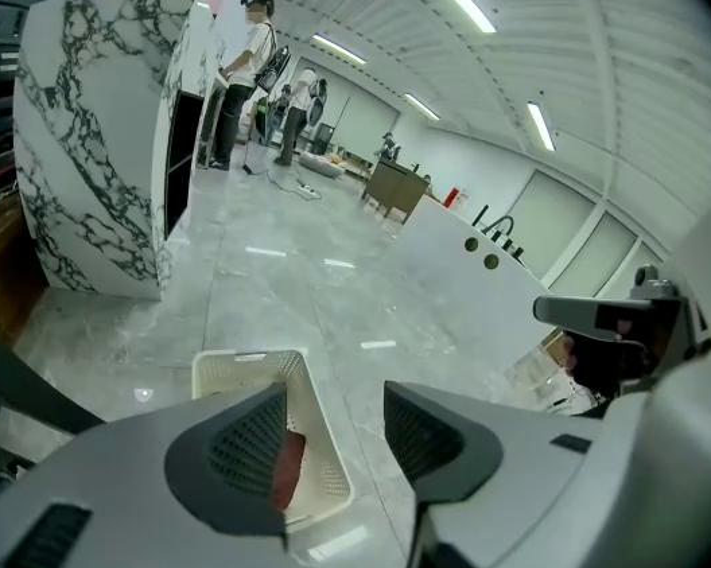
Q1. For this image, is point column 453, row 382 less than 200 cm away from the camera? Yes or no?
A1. Yes

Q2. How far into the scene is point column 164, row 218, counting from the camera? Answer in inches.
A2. 16.6 in

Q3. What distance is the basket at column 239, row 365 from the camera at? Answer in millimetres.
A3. 392 mm

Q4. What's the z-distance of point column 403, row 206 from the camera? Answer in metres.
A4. 3.060 m

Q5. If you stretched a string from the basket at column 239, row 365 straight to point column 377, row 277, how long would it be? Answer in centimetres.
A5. 102.9 cm

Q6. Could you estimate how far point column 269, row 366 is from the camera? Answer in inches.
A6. 17.0 in

